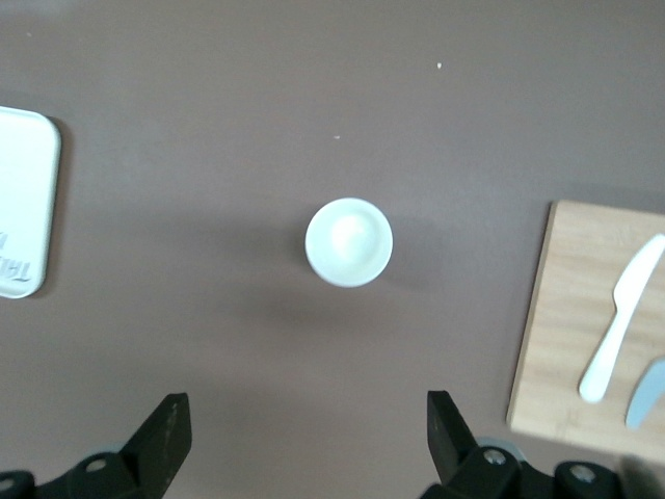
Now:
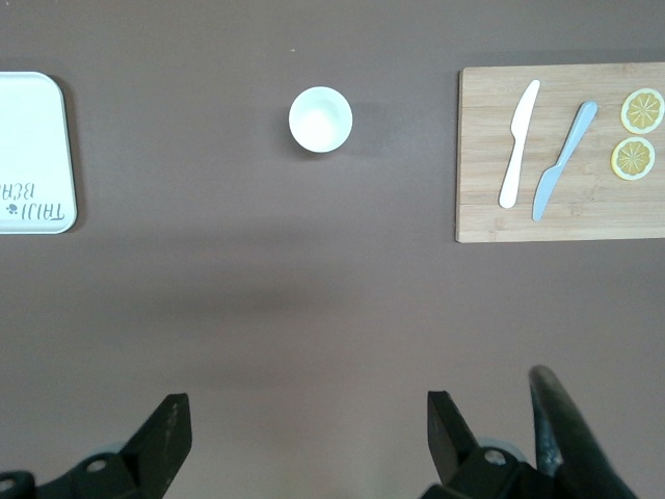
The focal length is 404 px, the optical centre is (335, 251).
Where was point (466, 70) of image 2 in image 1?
[561, 203]
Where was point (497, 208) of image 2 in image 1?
[574, 396]
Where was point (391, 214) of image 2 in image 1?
[423, 368]
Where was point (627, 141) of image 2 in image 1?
out of view
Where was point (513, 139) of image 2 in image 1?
[615, 308]
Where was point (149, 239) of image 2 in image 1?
[117, 327]
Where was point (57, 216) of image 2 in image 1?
[22, 277]
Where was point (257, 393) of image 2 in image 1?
out of view
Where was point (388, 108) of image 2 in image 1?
[445, 231]
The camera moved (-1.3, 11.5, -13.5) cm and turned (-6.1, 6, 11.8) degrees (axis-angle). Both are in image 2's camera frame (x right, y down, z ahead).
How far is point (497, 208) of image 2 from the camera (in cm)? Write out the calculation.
Same point in image 1: (574, 396)
Lens distortion: small
Corrected for the turn = (574, 396) rotated by (6.1, -6, -11.8) degrees = (533, 300)
Parallax in y = 300 - 208 = 92 px
Pixels from centre = 300 - 251 = 49 px
Depth = (focal length * move down - pixels from centre * move ahead) / parallax = (404 * 11.5 - 49 * (-13.5)) / 92 = (4646 - (-661.5)) / 92 = 5307.5 / 92 = 57.7 cm
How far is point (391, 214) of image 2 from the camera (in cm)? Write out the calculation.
Same point in image 1: (423, 368)
Lens distortion: small
Corrected for the turn = (423, 368) rotated by (6.1, -6, -11.8) degrees = (395, 306)
Parallax in y = 306 - 214 = 92 px
Pixels from centre = 306 - 251 = 55 px
Depth = (focal length * move down - pixels from centre * move ahead) / parallax = (404 * 11.5 - 55 * (-13.5)) / 92 = (4646 - (-742.5)) / 92 = 5388.5 / 92 = 58.6 cm
